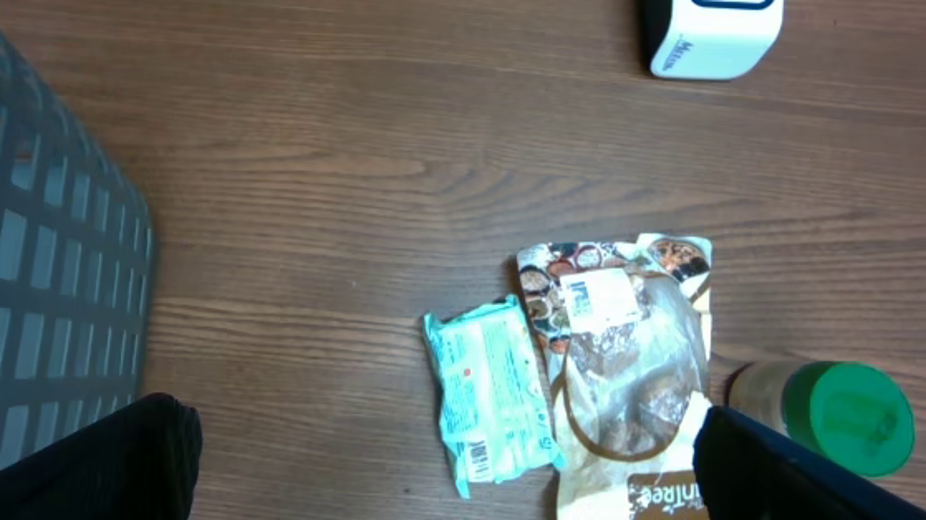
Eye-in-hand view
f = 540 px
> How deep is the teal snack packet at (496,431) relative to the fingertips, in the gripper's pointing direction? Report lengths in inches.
7.7 in
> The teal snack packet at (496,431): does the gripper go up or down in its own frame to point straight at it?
Down
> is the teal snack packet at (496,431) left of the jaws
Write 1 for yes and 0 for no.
0
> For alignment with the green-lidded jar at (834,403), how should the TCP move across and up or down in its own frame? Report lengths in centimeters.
Right by 23.5 cm and down by 15.7 cm
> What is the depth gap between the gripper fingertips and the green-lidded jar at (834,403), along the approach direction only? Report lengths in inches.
6.8 in
